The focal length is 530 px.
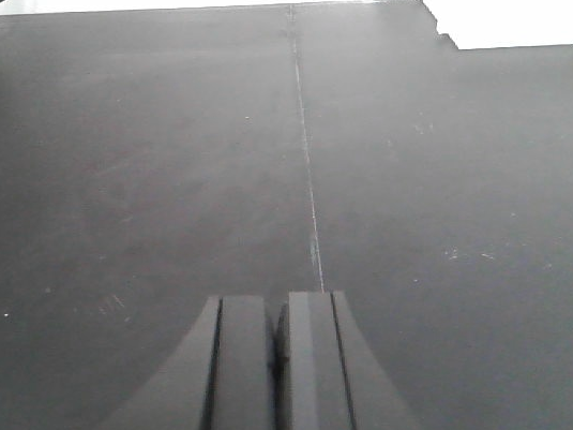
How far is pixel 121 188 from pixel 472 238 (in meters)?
0.25

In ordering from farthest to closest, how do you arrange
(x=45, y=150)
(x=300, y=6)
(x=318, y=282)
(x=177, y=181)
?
1. (x=300, y=6)
2. (x=45, y=150)
3. (x=177, y=181)
4. (x=318, y=282)

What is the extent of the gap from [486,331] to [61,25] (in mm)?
659

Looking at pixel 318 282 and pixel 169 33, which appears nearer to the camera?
pixel 318 282

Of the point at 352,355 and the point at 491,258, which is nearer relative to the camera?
the point at 352,355

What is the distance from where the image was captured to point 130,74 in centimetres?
56.5

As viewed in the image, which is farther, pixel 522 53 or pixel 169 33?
pixel 169 33

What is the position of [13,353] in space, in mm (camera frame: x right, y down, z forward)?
(-146, 74, 284)

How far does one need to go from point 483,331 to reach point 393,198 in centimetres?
12.1

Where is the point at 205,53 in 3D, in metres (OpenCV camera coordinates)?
(-0.095, -0.189, 0.609)

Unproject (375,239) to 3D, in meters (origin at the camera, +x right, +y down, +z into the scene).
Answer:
(0.058, 0.016, 0.345)

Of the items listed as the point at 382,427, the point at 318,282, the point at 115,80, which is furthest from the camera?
the point at 115,80

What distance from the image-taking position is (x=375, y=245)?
34.1 cm

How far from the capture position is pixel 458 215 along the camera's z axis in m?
0.36

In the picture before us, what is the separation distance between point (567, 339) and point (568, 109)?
0.27m

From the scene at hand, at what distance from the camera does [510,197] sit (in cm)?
37.4

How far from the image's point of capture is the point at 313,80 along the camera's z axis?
0.54m

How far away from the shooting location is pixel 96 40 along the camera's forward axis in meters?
0.65

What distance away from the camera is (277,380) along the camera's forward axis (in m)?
0.09

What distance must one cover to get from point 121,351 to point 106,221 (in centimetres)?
11.6

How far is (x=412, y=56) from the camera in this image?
0.58 meters

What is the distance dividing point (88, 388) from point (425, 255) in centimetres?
20.6

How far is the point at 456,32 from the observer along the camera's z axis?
1.904 ft
